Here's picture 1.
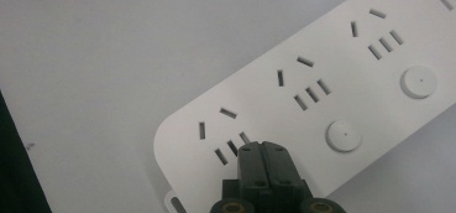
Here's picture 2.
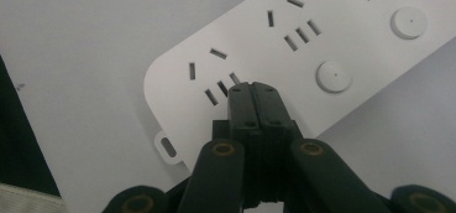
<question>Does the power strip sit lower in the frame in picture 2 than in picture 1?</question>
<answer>no</answer>
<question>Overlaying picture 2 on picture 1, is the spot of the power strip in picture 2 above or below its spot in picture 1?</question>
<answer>above</answer>
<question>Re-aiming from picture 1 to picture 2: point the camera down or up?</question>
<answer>down</answer>
